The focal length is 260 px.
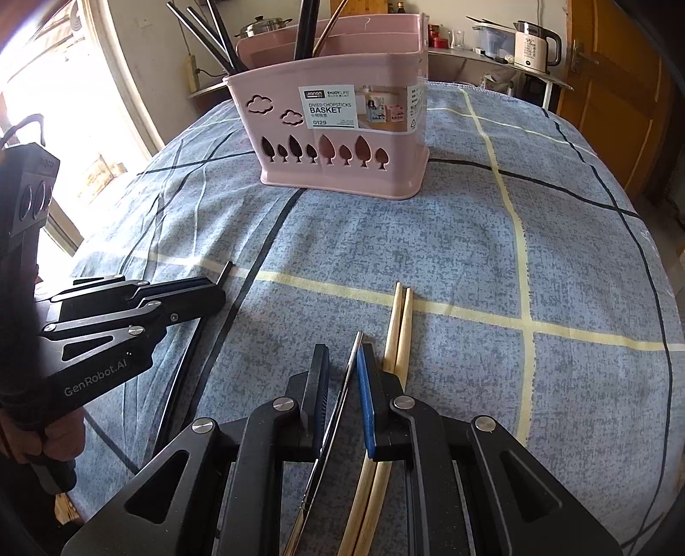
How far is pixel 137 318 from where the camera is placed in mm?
97

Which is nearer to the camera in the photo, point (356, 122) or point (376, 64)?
point (376, 64)

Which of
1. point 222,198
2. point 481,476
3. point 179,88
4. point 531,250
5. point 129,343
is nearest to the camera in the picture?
point 481,476

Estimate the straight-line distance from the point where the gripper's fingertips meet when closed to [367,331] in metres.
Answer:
0.02

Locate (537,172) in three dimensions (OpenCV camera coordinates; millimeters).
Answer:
(196, -114, 189)

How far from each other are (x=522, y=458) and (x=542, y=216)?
0.19 m

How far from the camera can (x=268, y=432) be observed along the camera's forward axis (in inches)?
2.52

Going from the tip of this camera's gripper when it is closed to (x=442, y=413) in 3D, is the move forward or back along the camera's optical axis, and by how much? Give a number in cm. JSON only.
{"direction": "back", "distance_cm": 2.5}

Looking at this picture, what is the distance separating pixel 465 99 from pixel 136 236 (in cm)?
49.6

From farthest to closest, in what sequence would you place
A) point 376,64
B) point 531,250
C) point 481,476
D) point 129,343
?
1. point 531,250
2. point 376,64
3. point 129,343
4. point 481,476

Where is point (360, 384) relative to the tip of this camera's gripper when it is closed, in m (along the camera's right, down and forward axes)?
(0.007, 0.003, -0.026)

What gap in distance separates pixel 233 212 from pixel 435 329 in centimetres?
17.6

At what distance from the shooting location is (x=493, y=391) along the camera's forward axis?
0.10 metres

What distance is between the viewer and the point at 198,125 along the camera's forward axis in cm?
40.8

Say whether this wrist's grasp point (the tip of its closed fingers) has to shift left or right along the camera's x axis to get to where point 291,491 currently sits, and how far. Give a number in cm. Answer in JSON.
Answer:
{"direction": "left", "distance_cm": 2.4}

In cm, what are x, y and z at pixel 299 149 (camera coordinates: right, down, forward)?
(-3.2, -11.0, 18.7)

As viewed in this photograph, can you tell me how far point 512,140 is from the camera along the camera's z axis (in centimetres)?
22.5

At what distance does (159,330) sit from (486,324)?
169 millimetres

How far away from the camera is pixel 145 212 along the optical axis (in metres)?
0.24

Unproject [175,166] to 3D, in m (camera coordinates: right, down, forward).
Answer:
(-0.239, -0.175, 0.298)

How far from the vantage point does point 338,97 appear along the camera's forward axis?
0.14m

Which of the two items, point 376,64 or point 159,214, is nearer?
point 376,64

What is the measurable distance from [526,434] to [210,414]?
0.16m

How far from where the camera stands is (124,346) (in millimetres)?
78

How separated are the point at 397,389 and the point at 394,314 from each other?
0.05 meters

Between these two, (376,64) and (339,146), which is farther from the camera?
(339,146)

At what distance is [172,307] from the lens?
4.75 inches
